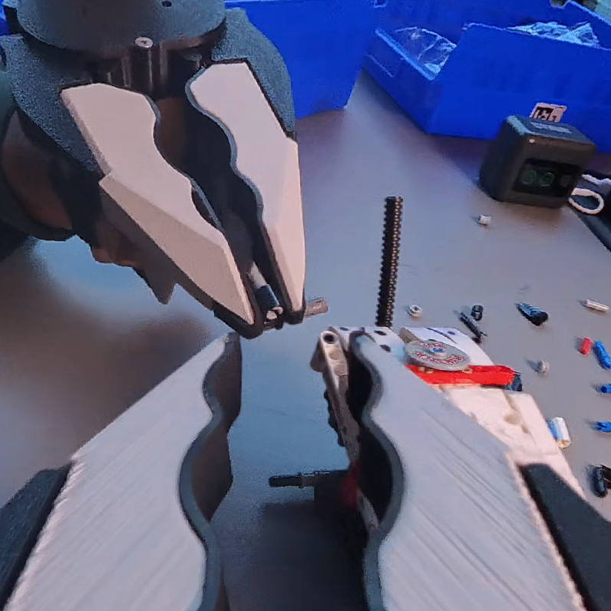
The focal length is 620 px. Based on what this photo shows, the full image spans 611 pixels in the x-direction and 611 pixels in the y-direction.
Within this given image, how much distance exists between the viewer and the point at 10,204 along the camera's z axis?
294mm

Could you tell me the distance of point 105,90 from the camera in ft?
0.701

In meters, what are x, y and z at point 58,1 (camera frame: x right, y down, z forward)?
(-0.085, -0.101, 0.232)

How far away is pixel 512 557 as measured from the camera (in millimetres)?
75

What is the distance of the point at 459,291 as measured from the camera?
1.388 ft

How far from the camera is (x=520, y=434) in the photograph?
7.46 inches

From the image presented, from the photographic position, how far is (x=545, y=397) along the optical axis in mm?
352

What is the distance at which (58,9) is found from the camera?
0.229 meters

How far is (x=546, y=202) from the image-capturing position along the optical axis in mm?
568

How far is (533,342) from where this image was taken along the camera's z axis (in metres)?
0.395
